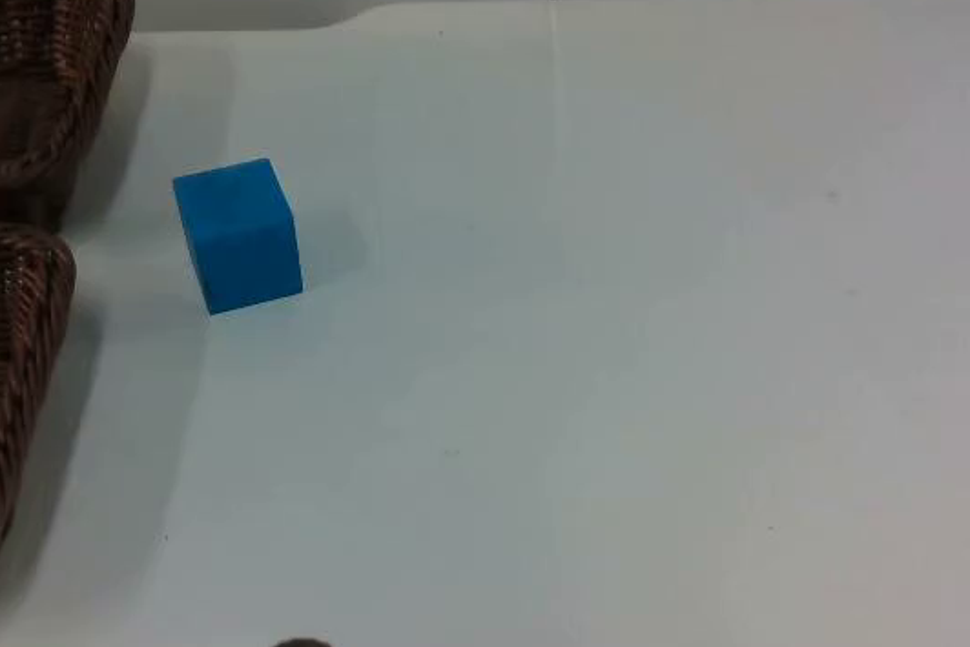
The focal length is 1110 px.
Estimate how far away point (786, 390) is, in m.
0.503
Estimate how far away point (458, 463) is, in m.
0.483
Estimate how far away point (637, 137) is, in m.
0.627
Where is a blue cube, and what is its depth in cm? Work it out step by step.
Position in the image: (237, 234)
Endpoints: (224, 167), (258, 303)
Size in the image = sqrt((258 - 224)**2 + (303 - 167)**2) = 140 px
True size ~ 6.8 cm
Depth = focal length * true size / size in the image = 1110 * 6.8 / 140 = 53.9 cm
